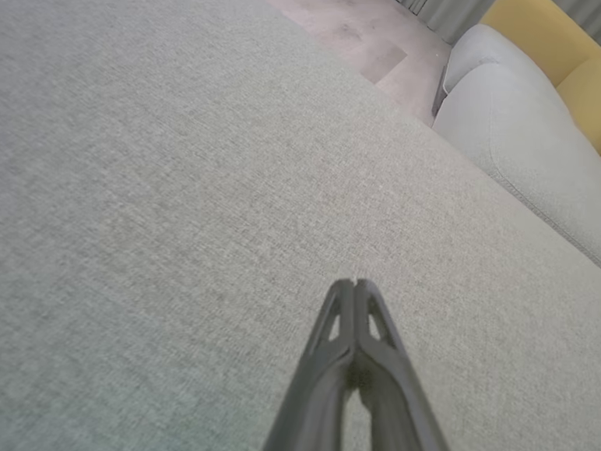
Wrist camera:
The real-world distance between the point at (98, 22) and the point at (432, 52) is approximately 2.75 metres.
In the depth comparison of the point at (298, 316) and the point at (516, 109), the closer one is the point at (298, 316).
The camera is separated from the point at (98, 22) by 0.22 metres.
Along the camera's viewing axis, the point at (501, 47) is 1.76 metres out.
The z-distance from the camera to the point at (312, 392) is 0.07 metres.
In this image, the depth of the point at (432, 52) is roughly 2.56 metres.
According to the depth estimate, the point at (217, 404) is 0.12 metres from the camera.
